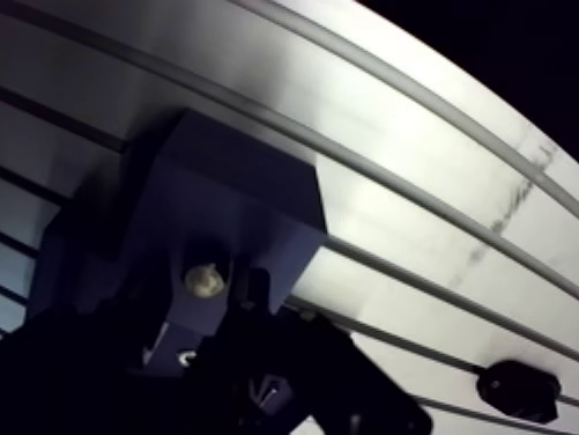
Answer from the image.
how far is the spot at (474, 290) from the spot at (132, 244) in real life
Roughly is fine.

Approximately 22 centimetres

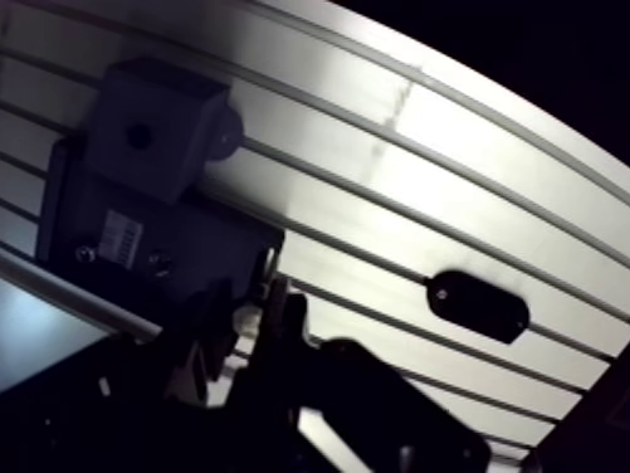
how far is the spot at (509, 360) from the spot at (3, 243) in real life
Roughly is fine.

Approximately 54 centimetres

